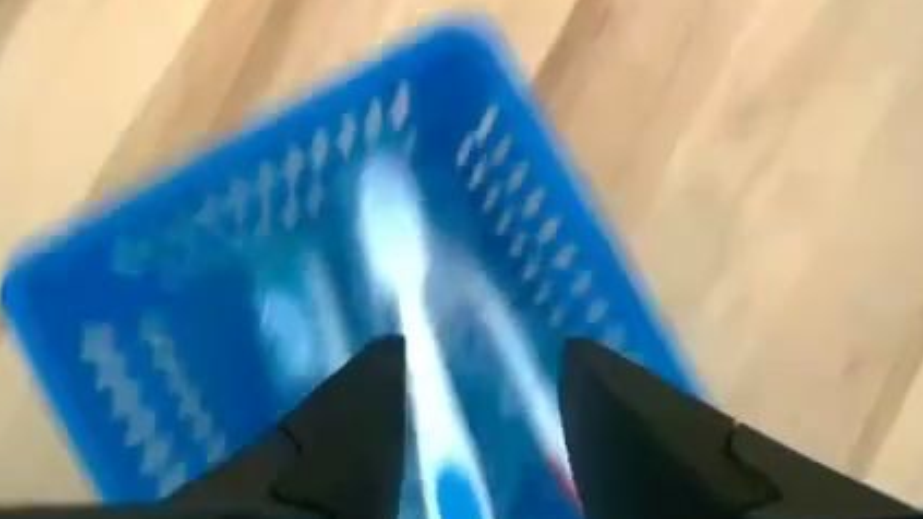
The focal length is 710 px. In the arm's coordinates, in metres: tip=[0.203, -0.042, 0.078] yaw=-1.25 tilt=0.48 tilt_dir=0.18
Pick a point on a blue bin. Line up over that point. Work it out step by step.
Blue bin: pixel (337, 341)
Spot straight below the gripper: (438, 358)
Error right in the picture ≈ -0.027 m
Error up in the picture ≈ 0.005 m
Picture right, in the arm's axes = (cos(yaw), sin(yaw)) = (cos(-1.25), sin(-1.25)) = (0.315, -0.949)
Picture up, in the arm's axes = (-sin(yaw), cos(yaw)) = (0.949, 0.315)
Move = error right · picture right + error up · picture up = -0.027 · (0.315, -0.949) + 0.005 · (0.949, 0.315) = (-0.004, 0.027) m
Goal = tip + move = (0.203, -0.042) + (-0.004, 0.027) = (0.199, -0.015) m
Length of the move = √((-0.004)² + 0.027²) = 0.027 m
Lined up before the move (within 0.02 m)? 0.027 ≥ 0.02, so no
